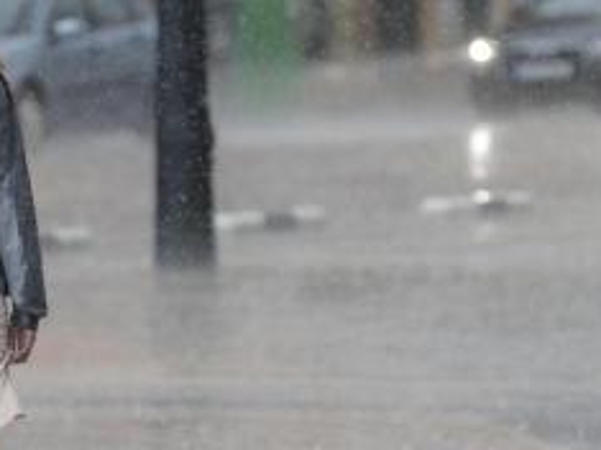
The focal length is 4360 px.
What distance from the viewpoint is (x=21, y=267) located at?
9.10 m

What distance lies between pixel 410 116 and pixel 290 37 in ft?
23.1

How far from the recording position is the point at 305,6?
2191 inches

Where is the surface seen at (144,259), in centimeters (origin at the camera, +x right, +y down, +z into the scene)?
(-79, 18, 2213)

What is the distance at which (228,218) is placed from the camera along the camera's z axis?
24.3 m

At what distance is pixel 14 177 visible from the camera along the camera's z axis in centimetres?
915

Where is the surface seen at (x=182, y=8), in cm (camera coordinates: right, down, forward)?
(-55, -101, 2034)

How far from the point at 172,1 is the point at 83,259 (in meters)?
2.24

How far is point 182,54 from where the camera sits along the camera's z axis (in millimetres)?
20465

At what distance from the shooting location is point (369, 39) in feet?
193

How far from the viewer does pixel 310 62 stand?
55.7 meters

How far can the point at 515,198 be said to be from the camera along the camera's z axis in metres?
26.2

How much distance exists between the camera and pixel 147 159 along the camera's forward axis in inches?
1306

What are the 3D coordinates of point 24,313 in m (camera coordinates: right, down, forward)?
(-0.58, 0.19, 9.14)
